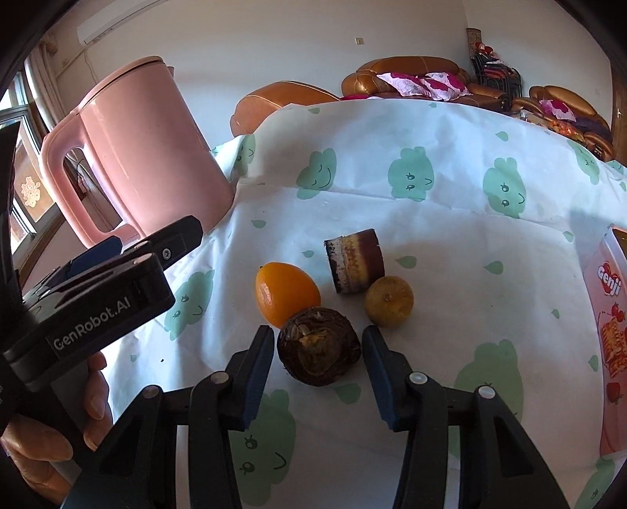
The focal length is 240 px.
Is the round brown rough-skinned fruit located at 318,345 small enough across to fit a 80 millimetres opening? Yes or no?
yes
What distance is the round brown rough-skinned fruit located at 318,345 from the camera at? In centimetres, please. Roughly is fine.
Its depth is about 10 centimetres.
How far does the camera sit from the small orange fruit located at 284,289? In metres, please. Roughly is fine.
The small orange fruit located at 284,289 sits about 0.12 metres away.
